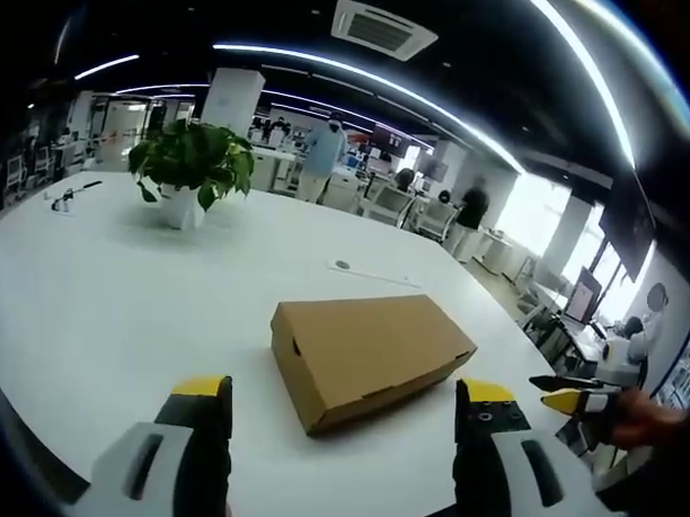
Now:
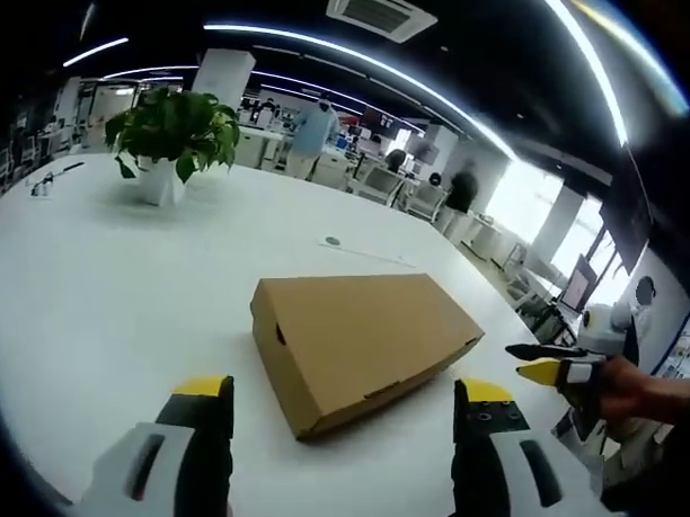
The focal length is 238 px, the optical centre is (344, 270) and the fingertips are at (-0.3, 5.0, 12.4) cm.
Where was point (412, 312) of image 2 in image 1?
[409, 330]
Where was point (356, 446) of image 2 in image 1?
[362, 442]
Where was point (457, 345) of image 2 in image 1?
[449, 358]
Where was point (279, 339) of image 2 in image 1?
[295, 351]
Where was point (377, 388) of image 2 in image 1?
[373, 390]
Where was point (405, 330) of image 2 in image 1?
[402, 345]
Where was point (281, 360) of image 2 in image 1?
[297, 370]
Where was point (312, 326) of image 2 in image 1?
[323, 341]
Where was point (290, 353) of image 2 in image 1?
[304, 362]
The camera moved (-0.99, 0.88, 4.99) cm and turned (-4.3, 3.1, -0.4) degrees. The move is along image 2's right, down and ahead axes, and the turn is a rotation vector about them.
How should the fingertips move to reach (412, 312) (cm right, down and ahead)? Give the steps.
Match in image 1: (409, 330)
Lens distortion: too large to triangulate
Depth ≈ 29.3 cm
Right of the camera ≈ 8.6 cm
Down from the camera ≈ 5.3 cm
Offset = (right, down, depth) - fingertips = (8.6, 5.3, 29.3) - (-0.3, 5.0, 12.4) = (8.9, 0.3, 16.9) cm
Between the fingers? no
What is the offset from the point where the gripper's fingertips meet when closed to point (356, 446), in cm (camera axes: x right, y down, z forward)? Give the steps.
Match in image 1: (362, 442)
Lens distortion: too large to triangulate
Depth ≈ 20.7 cm
Right of the camera ≈ 1.3 cm
Down from the camera ≈ 19.1 cm
Offset = (right, down, depth) - fingertips = (1.3, 19.1, 20.7) - (-0.3, 5.0, 12.4) = (1.6, 14.1, 8.3) cm
Between the fingers? no
